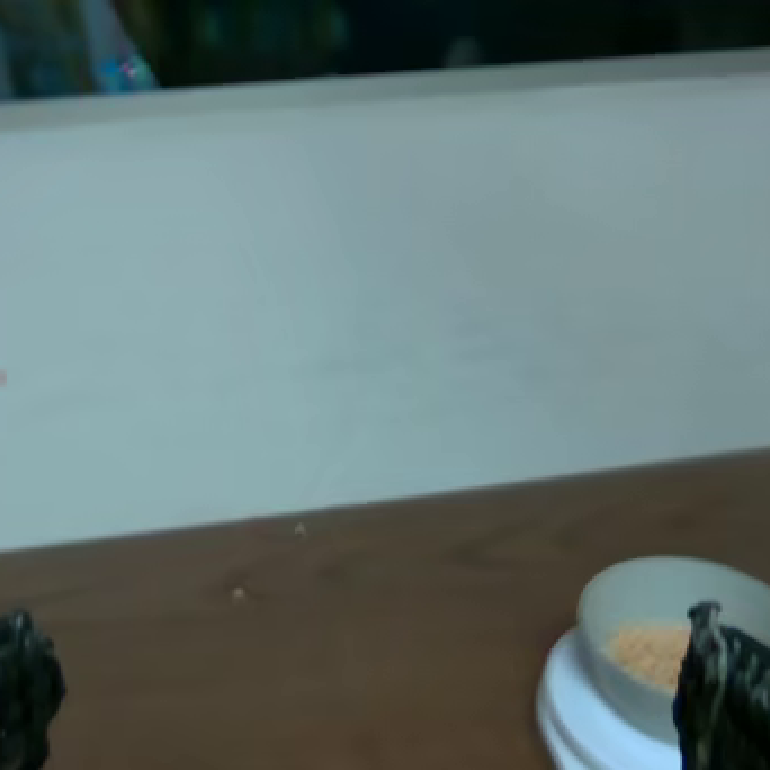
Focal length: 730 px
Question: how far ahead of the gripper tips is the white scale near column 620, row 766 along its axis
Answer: The white scale near column 620, row 766: 184 mm.

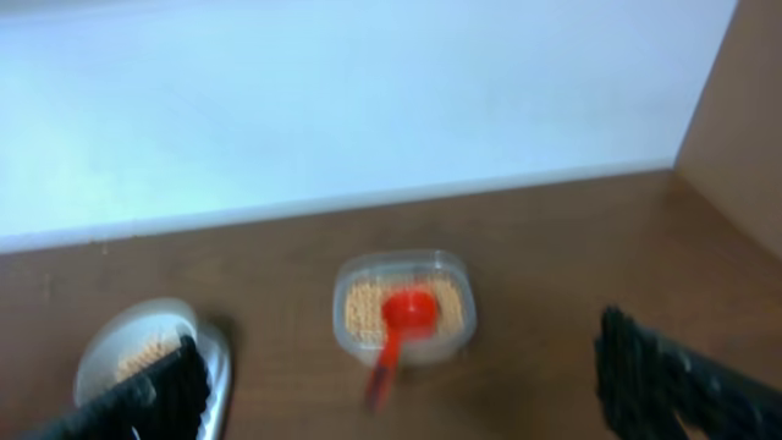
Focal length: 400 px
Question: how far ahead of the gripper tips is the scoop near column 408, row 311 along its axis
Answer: The scoop near column 408, row 311: 280 mm.

